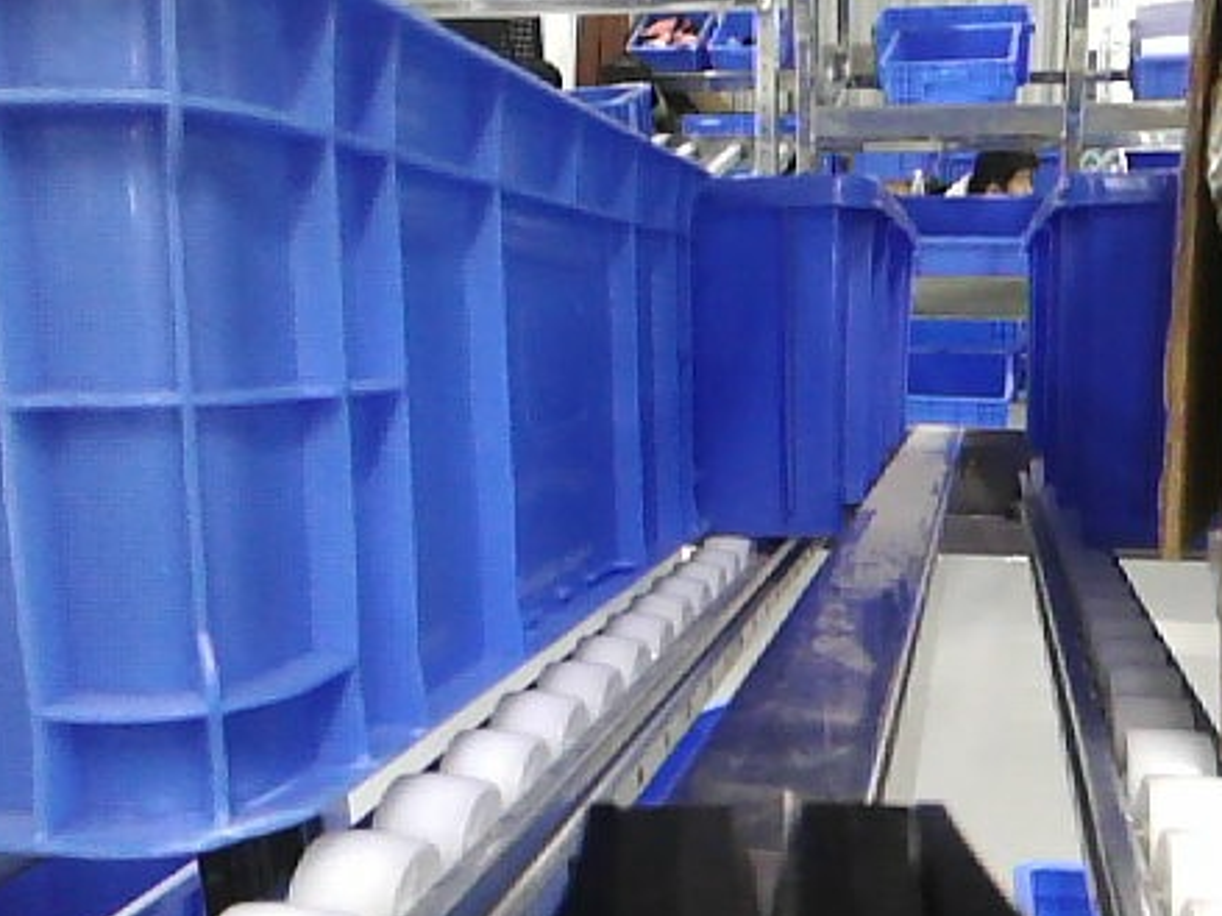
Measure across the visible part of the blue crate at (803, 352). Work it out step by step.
True size ~ 16.3 cm
Edges: (803, 179), (803, 533)
Apparent size = 533 - 179 = 354 px
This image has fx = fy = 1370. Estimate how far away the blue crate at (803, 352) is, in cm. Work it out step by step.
Depth = focal length * true size / apparent size = 1370 * 16.3 / 354 = 63.1 cm
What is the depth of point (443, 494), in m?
0.34
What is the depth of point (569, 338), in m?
0.46
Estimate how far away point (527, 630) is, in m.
0.39
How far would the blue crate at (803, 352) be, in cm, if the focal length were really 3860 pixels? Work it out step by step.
Depth = focal length * true size / apparent size = 3860 * 16.3 / 354 = 177.7 cm
